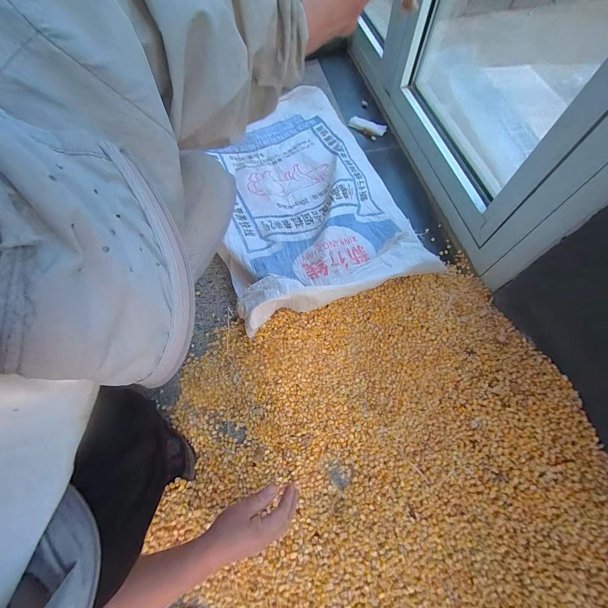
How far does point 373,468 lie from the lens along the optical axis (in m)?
0.501

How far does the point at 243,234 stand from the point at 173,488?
53.1cm

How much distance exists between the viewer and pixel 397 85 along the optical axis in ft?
2.968

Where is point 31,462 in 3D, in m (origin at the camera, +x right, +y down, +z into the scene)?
(-0.185, 0.107, 0.185)

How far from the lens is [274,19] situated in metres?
0.238

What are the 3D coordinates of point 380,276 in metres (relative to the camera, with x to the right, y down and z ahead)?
(0.148, -0.054, 0.530)

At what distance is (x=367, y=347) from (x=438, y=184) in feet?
2.264

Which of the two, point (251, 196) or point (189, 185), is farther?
point (251, 196)

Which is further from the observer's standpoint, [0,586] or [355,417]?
[355,417]

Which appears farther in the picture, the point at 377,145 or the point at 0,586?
the point at 377,145

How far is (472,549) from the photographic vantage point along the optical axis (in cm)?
45.1

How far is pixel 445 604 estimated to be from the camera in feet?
1.427

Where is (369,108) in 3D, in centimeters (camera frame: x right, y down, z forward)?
(24.6, -73.5, 102.6)

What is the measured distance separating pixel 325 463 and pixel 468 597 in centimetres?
28.6

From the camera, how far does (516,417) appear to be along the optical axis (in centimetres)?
48.1

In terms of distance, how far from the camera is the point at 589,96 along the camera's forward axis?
0.407 m

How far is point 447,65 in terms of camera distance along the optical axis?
1.142 meters

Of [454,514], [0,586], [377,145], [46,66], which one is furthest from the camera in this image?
[377,145]

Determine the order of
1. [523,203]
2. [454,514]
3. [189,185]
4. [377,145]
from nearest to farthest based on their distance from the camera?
[189,185] < [454,514] < [523,203] < [377,145]

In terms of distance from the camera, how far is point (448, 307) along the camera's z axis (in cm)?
59.7

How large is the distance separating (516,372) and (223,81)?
64.2 centimetres

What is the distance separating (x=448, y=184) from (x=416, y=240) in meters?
0.407

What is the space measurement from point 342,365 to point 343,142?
70.0 centimetres
